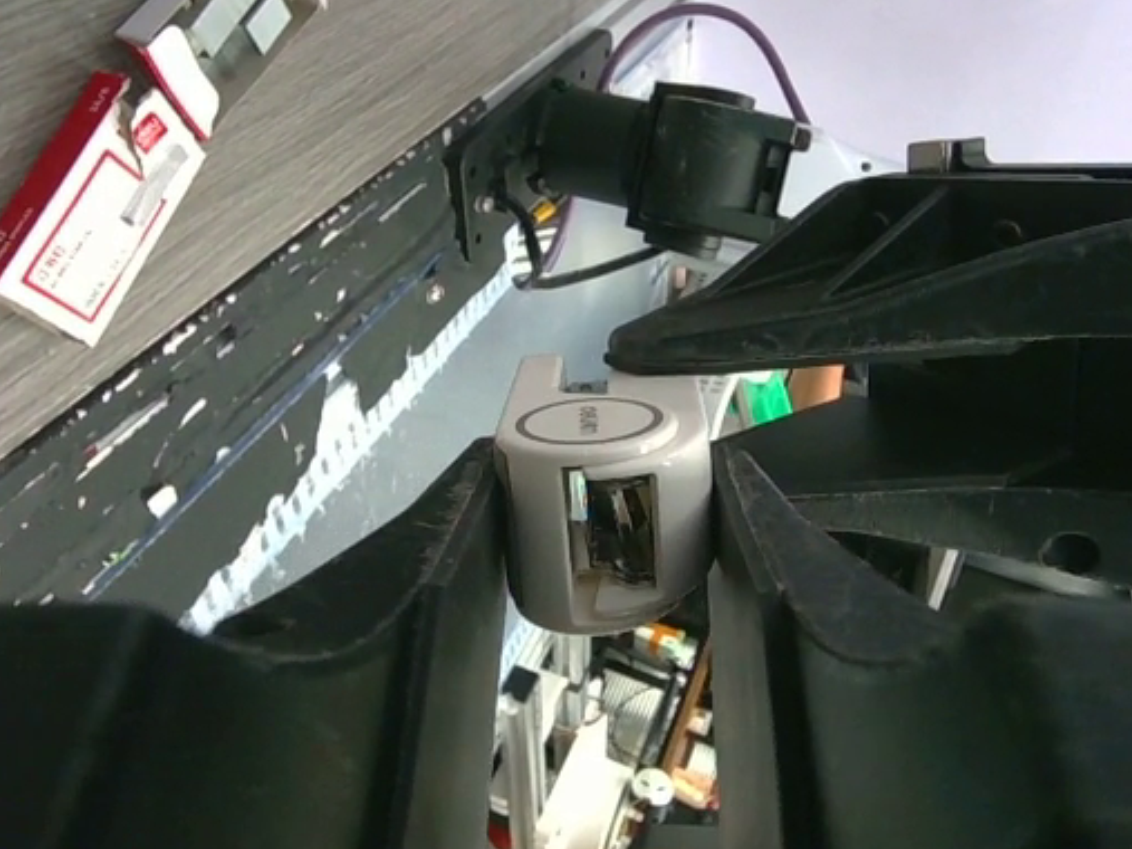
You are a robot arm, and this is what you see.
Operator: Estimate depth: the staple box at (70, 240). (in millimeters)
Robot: About 233 millimeters
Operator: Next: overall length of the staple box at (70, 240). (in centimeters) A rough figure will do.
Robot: About 7 centimeters
